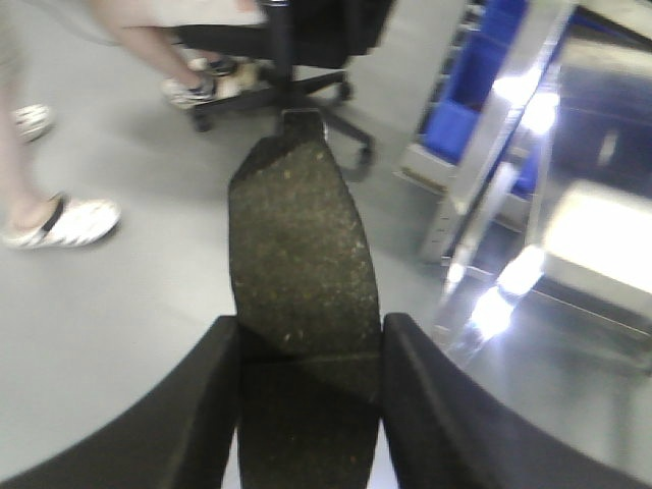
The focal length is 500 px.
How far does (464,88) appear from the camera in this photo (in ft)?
4.281

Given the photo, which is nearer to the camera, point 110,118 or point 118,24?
point 118,24

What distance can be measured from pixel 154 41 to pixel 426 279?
3.214 ft

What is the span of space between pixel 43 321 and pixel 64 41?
3.994ft

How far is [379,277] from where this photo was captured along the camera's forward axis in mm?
1450

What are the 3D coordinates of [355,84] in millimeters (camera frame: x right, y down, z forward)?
(163, -559, 2021)

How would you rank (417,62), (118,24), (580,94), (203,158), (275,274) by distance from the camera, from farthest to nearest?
(417,62) > (203,158) > (118,24) > (580,94) > (275,274)

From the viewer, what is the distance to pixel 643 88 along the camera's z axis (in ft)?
2.467

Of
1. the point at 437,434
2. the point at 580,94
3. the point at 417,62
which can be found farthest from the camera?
the point at 417,62

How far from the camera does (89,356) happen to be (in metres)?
1.188

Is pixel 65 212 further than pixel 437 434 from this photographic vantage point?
Yes

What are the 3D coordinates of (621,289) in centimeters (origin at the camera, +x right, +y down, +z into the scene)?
(30.9, 6.7, 50.9)

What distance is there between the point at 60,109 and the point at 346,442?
6.115ft

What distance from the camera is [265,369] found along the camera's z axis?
111mm

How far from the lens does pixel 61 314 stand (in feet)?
4.093

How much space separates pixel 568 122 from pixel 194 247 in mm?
1010

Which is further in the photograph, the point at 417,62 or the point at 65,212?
the point at 417,62

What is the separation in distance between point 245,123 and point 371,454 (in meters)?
1.677

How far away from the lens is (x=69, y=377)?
1.152m

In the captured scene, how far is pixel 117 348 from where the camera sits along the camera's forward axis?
1.206m

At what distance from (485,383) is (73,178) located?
1.297 metres

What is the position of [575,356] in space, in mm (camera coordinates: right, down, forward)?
(689, 352, 1341)

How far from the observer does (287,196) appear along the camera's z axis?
0.391 feet
